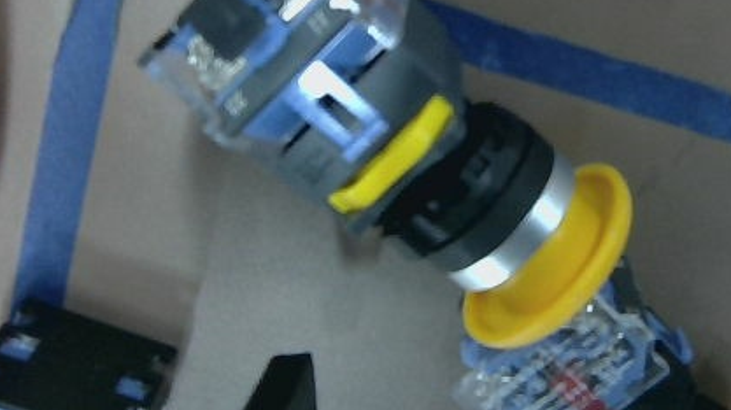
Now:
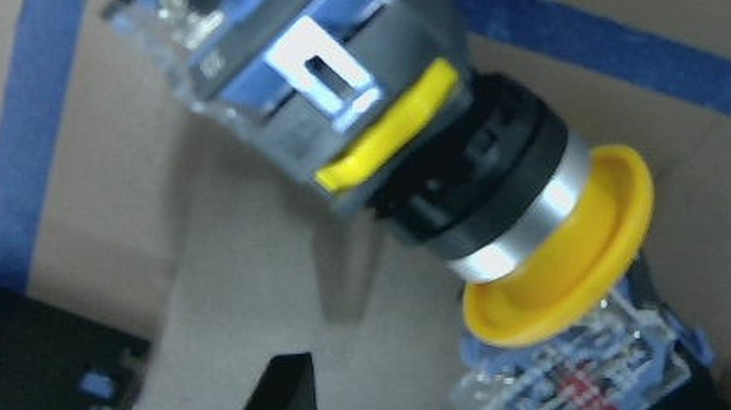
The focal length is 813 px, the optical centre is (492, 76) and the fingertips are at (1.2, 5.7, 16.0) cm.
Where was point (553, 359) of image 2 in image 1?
[545, 359]
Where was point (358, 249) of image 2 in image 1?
[368, 262]
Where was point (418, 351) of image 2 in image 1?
[423, 353]
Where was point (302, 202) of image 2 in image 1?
[316, 219]
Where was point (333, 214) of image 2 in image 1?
[345, 232]
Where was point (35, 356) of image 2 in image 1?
[74, 363]
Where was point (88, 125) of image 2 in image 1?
[119, 152]
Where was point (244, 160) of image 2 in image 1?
[263, 183]
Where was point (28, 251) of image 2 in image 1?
[66, 267]
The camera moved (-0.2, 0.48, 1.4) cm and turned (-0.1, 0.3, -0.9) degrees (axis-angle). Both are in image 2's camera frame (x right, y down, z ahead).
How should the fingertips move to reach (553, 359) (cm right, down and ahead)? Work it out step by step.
Match in image 1: (545, 359)
Lens distortion: small, but the shift is too small to rely on once the turn is undone
Depth by eye ≈ 12.8 cm
Right of the camera = (x - centre x) × depth / focal length = (553 - 492) × 12.8 / 813 = 1.0 cm
Down from the camera = (y - centre y) × depth / focal length = (359 - 76) × 12.8 / 813 = 4.5 cm
Offset = (right, down, depth) - fingertips = (1.0, 4.5, 12.8) - (1.2, 5.7, 16.0) = (-0.2, -1.2, -3.2) cm
Between the fingers? maybe
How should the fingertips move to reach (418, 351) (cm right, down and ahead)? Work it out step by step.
Match in image 1: (423, 353)
Lens distortion: small
Without the rotation = (423, 353) rotated by (0.1, -0.3, 0.9) degrees = (414, 350)
Shift in x = 414 - 418 = -4 px, too small to triangulate
Depth by eye ≈ 16.2 cm
Right of the camera = (x - centre x) × depth / focal length = (418 - 492) × 16.2 / 813 = -1.5 cm
Down from the camera = (y - centre y) × depth / focal length = (351 - 76) × 16.2 / 813 = 5.5 cm
Offset = (right, down, depth) - fingertips = (-1.5, 5.5, 16.2) - (1.2, 5.7, 16.0) = (-2.7, -0.2, 0.2) cm
Between the fingers? maybe
